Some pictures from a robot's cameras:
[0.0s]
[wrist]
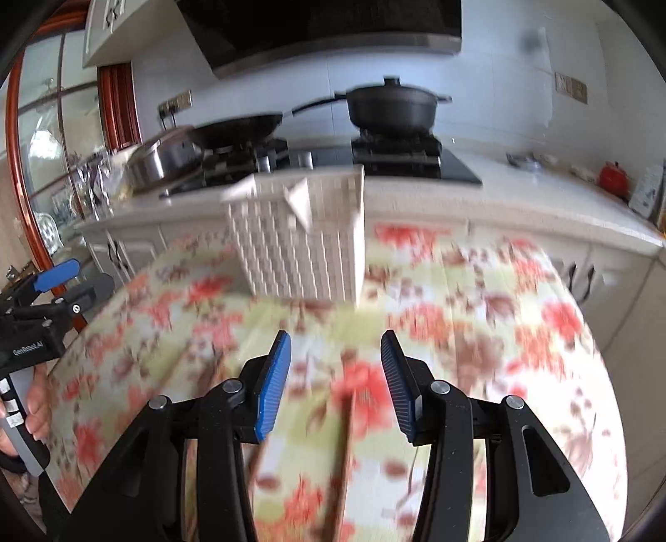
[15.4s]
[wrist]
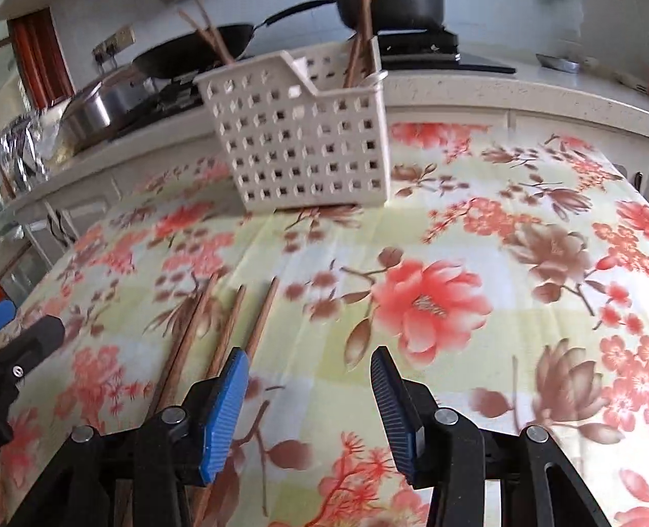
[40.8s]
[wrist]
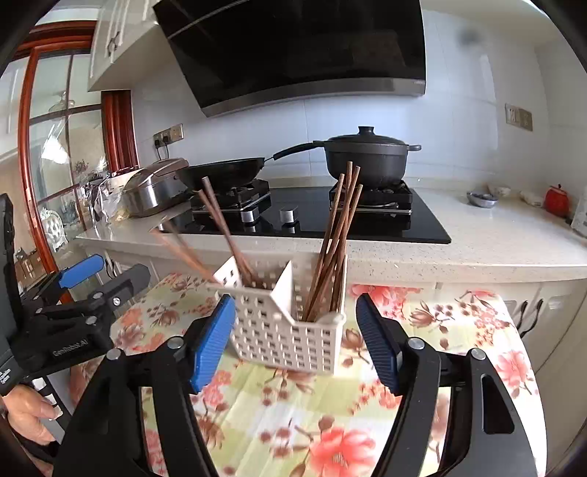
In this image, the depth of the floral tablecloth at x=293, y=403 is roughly 23 centimetres.
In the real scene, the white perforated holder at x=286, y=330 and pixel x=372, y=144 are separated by 43 centimetres, point to point.
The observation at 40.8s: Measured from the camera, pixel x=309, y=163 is 90 centimetres away.
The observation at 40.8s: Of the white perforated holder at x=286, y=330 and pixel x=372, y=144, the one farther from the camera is pixel x=372, y=144.
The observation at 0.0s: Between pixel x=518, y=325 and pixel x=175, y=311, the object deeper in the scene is pixel x=175, y=311.
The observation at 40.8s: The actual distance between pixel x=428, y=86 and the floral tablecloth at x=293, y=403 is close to 103 centimetres.
